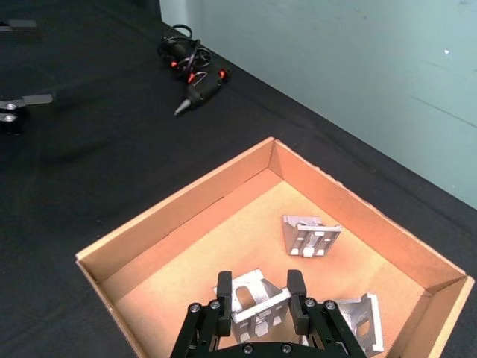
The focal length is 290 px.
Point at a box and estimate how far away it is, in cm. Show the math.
Position in the image: (158, 265)
Opposite edges: (87, 247), (430, 248)
Apparent span = sqrt((430 - 87)**2 + (248 - 247)**2) = 343 px
True span ~ 25.4 cm
Depth = focal length * true span / apparent span = 290 * 25.4 / 343 = 21.5 cm
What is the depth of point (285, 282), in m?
0.235
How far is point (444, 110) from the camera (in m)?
0.525
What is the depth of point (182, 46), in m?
0.406
